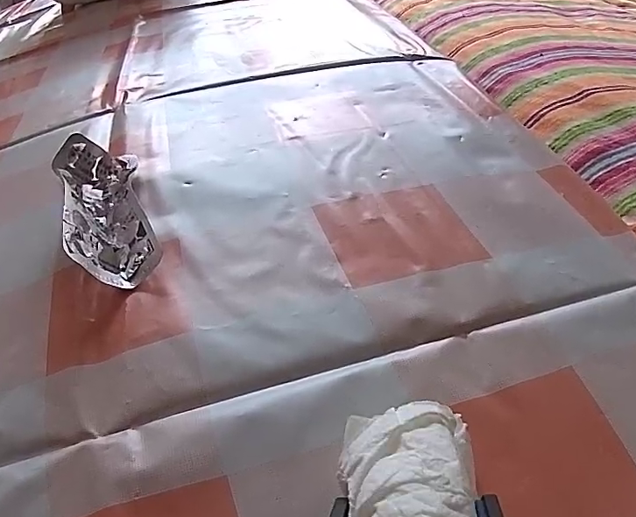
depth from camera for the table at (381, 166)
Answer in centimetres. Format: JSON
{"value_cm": 25.4}

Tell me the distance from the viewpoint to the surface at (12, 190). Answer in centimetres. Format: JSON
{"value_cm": 27.1}

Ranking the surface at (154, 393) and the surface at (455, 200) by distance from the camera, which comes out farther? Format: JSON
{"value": "surface at (455, 200)"}

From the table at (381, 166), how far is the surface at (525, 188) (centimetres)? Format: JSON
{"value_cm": 6.9}

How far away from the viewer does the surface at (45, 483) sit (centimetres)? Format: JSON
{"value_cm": 13.9}

